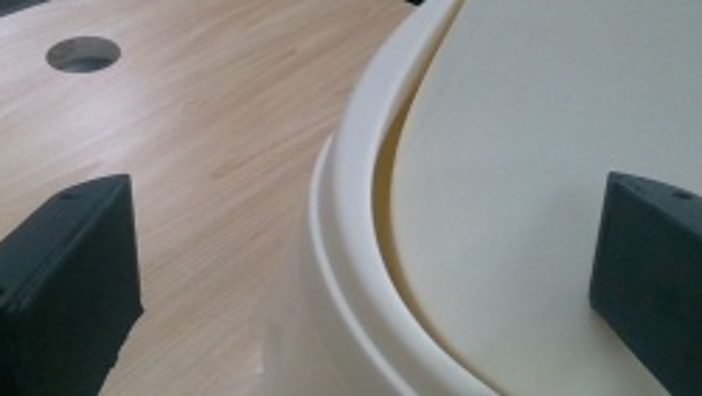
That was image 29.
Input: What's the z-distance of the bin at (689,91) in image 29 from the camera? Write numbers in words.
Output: five inches
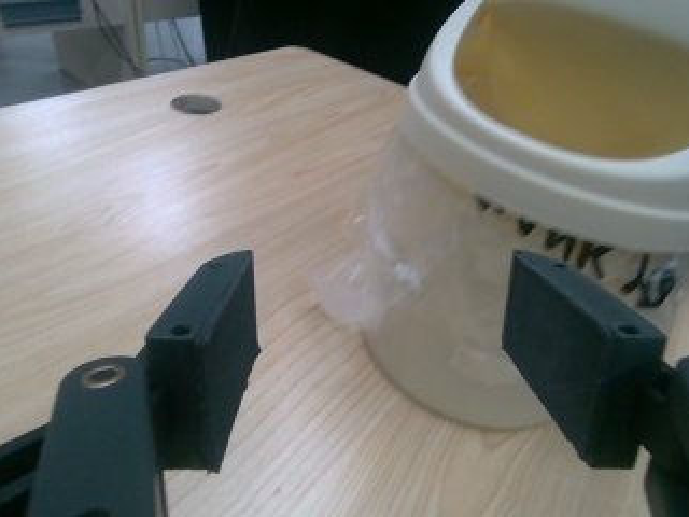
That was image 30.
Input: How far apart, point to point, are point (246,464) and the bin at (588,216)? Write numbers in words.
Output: seven inches
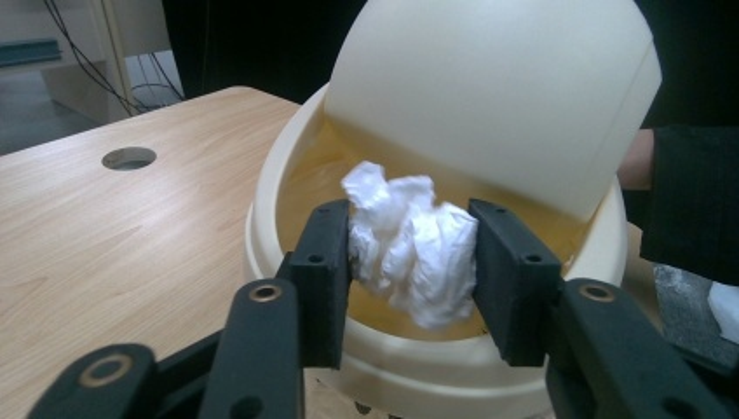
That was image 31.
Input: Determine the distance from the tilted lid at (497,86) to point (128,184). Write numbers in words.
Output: fifteen inches
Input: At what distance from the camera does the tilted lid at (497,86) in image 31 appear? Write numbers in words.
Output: four inches
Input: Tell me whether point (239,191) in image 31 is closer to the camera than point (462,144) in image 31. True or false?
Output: false
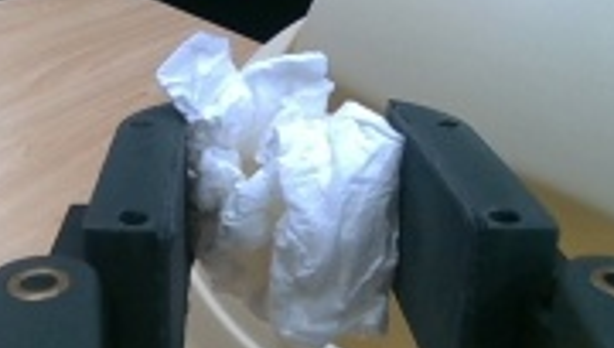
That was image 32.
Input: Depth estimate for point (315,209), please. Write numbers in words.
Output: four inches
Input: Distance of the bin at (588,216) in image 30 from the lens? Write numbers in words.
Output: six inches
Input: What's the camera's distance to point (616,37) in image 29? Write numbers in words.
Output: five inches
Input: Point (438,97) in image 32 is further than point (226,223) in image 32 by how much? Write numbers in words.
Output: two inches
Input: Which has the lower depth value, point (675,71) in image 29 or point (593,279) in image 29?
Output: point (593,279) in image 29
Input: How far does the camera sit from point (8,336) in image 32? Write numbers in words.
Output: two inches
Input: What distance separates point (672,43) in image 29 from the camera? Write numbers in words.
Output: five inches
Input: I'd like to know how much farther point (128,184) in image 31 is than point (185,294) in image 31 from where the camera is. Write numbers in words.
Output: four inches
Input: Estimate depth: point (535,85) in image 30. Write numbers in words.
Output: eight inches
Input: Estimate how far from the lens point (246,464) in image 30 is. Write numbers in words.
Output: eight inches
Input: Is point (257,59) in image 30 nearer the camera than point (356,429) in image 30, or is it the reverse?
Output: point (356,429) in image 30
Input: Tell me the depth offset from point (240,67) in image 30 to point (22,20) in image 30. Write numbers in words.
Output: twenty-eight inches
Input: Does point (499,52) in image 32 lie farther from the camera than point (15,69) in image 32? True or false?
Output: false
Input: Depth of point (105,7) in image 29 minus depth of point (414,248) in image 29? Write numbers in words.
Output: fourteen inches
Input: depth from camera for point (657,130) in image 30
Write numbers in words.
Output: seven inches
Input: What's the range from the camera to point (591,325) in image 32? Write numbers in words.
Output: three inches
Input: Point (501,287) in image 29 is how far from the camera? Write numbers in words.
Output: five inches
